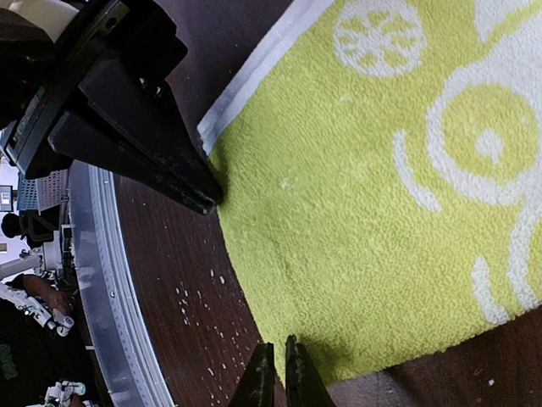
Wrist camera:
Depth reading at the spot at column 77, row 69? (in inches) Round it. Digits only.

3

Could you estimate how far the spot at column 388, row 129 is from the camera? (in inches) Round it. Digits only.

3

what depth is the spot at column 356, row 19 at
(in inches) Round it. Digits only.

3

